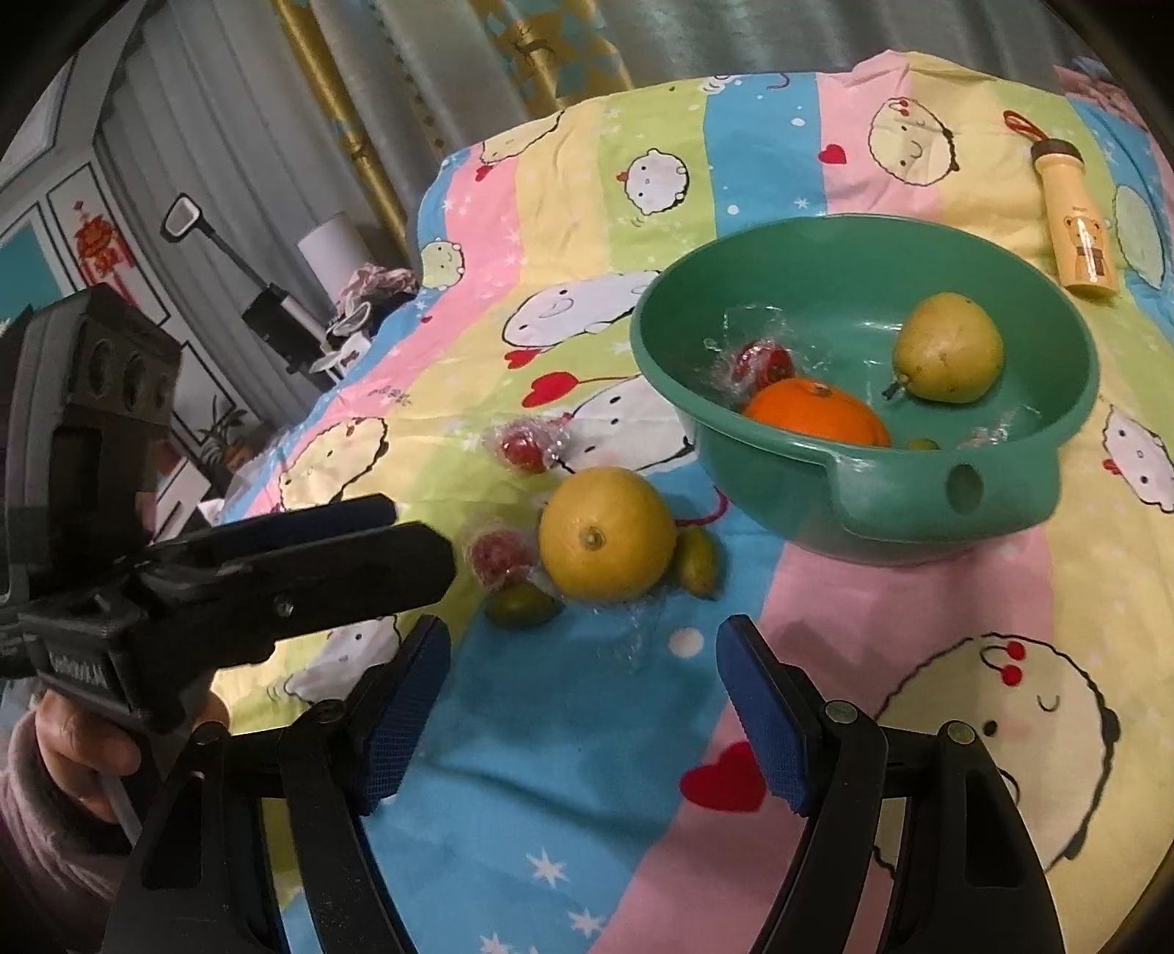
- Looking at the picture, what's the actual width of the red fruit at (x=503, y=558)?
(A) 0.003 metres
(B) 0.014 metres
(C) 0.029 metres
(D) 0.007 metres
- C
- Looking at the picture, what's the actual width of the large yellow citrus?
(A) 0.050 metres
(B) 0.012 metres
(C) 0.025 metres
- A
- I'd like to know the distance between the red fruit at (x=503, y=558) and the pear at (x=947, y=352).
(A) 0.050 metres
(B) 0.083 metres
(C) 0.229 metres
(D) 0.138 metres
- C
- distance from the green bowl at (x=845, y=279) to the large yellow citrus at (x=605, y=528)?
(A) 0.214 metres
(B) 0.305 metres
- A
